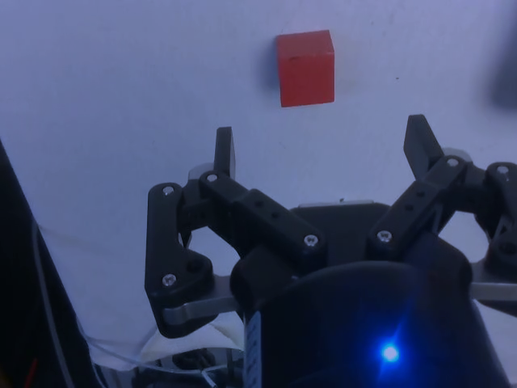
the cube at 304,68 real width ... 0.05 m
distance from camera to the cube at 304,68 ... 0.43 m
